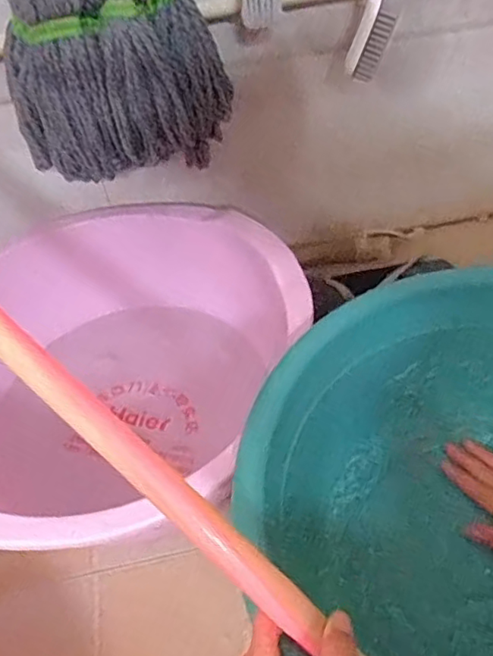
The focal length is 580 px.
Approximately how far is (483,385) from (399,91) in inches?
14.45

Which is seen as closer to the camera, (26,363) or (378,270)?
(26,363)

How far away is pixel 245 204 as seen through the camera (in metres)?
0.759

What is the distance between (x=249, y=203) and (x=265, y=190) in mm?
26

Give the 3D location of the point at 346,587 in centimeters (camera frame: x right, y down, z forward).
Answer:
(9.2, 23.5, 51.9)

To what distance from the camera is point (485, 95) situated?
731 mm

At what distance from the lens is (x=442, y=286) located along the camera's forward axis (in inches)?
20.70

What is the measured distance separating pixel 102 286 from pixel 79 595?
13.64 inches

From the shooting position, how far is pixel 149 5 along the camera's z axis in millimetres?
481

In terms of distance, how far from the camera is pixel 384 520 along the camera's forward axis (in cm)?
56.2

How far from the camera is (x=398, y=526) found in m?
0.558

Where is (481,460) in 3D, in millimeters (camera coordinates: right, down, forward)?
(244, 138, 587)

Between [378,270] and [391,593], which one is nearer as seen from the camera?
[391,593]

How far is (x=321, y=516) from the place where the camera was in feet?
1.818

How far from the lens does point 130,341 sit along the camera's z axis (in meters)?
0.723

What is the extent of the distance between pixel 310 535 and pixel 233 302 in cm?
28.2

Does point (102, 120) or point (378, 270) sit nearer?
point (102, 120)

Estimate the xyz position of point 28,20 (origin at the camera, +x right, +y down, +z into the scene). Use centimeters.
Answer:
(-16.9, -24.0, 46.1)

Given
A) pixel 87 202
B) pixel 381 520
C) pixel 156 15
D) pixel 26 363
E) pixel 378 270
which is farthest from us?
pixel 378 270

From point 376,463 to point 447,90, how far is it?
46.9cm

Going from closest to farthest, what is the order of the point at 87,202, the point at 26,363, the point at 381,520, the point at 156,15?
the point at 26,363 → the point at 156,15 → the point at 381,520 → the point at 87,202

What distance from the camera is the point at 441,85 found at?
70.3 cm

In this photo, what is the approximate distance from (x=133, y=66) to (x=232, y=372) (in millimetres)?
340
